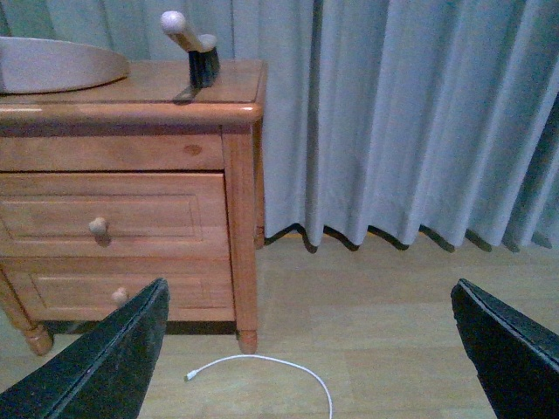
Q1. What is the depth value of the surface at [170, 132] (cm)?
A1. approx. 44.8 centimetres

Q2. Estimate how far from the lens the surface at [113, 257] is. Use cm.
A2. approx. 53.0 centimetres

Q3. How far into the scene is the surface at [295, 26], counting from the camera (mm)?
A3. approx. 727 millimetres

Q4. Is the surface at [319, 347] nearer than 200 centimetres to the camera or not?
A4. yes

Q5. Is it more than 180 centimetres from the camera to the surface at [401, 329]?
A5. no

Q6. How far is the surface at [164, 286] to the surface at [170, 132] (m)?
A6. approx. 0.386 metres

